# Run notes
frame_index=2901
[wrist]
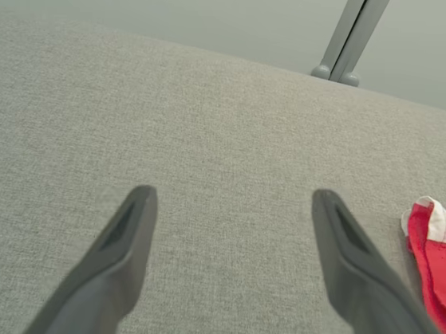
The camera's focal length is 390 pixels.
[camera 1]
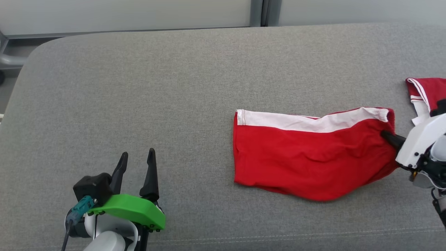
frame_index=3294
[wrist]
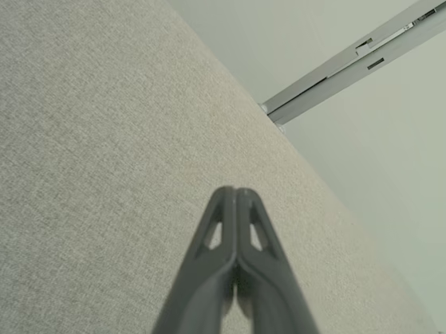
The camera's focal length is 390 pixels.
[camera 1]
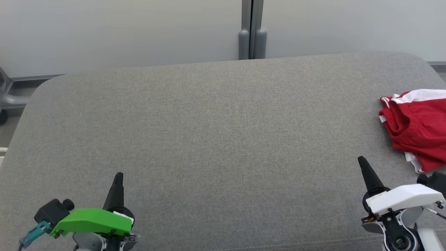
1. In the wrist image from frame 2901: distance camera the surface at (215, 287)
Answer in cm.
around 22.3 centimeters
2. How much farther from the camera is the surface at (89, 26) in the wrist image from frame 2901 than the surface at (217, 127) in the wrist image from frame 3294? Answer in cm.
6.0 centimeters
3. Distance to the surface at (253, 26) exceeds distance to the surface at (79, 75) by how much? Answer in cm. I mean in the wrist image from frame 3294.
around 53.6 centimeters
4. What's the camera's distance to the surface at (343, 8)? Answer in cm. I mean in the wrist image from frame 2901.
around 75.9 centimeters
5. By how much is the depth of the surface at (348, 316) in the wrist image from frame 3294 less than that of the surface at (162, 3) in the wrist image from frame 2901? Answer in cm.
36.3 centimeters
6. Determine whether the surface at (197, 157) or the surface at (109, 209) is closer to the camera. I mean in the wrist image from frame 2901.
the surface at (109, 209)
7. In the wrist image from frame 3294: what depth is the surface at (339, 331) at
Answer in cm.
around 37.1 centimeters
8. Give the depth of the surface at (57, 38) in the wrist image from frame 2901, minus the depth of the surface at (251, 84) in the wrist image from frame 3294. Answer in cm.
-48.6 centimeters
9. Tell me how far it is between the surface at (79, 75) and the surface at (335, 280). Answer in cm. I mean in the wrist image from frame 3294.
around 32.2 centimeters
